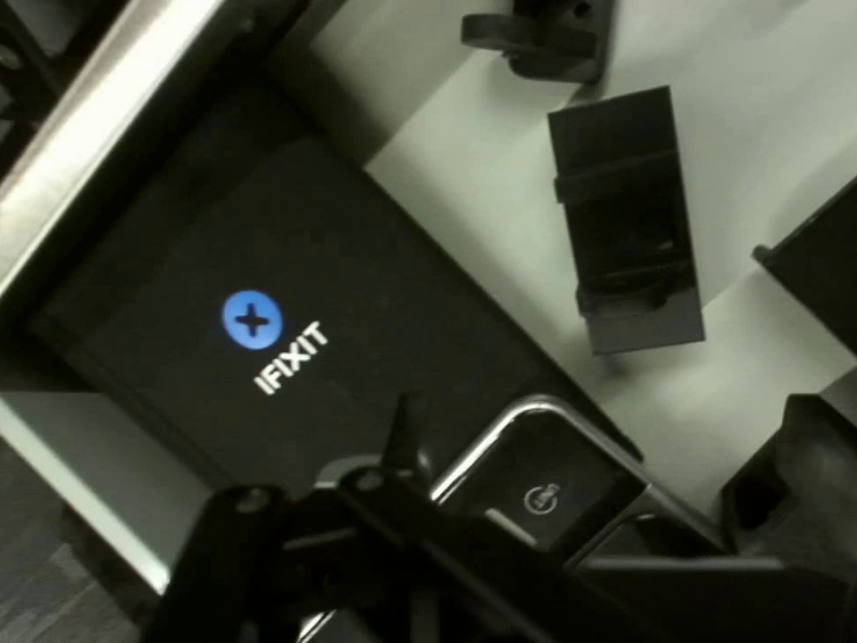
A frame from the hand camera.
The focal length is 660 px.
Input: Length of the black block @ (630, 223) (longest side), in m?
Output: Somewhere around 0.075 m.
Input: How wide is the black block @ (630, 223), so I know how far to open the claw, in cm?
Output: roughly 3.4 cm
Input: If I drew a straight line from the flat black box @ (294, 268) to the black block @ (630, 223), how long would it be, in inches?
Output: approx 4.3 in
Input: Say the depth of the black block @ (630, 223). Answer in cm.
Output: Looks like 19.3 cm.
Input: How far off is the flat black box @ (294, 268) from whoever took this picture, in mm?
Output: That's 218 mm.
